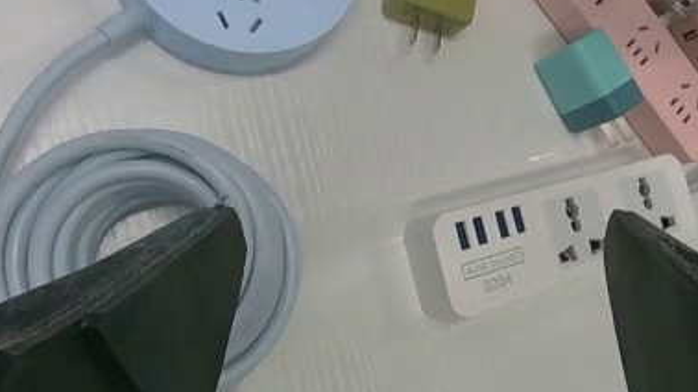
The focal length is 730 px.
Please work out how wide the teal plug seen at (586, 76) is. Answer: Around 4 cm, I'd say.
